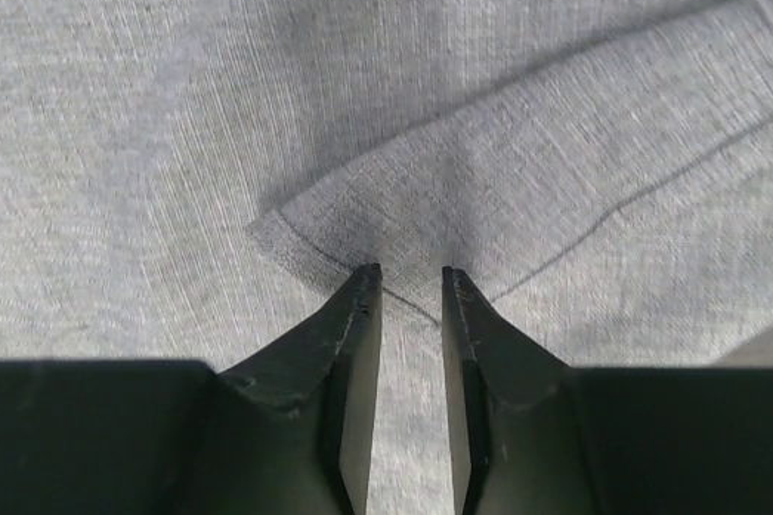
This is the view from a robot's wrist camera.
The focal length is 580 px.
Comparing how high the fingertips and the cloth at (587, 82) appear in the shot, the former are lower.
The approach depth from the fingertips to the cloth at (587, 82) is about 2.9 cm.
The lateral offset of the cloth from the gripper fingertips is 4.2 cm right.
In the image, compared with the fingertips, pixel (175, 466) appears lower.
